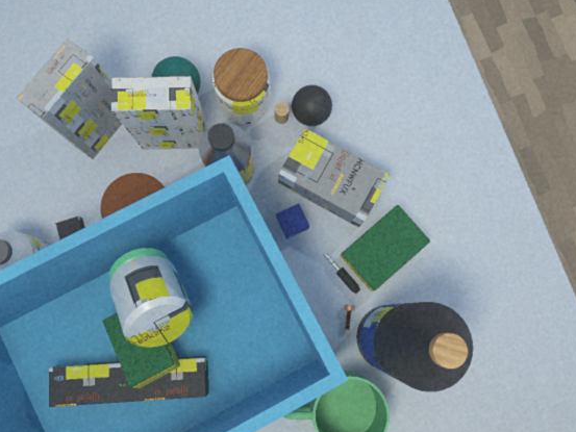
Q1. Which is further into the scene, the bottle @ 417,344 or pixel 11,308?
A1. pixel 11,308

Q2. Less than 1700 mm from the camera: is that where the cylinder @ 281,112 is? True or false?
A2. true

Q3. Estimate the real-world distance between the cube @ 293,221 and the bottle @ 417,344. I need it in mm. A rough figure will do.
A3. 303 mm

Q4. what depth is pixel 245,256 at
I need it in mm. A rough figure will do.
A4. 874 mm

Q5. Pixel 557,213 is it farther from camera than pixel 28,425? True or false?
A5. true

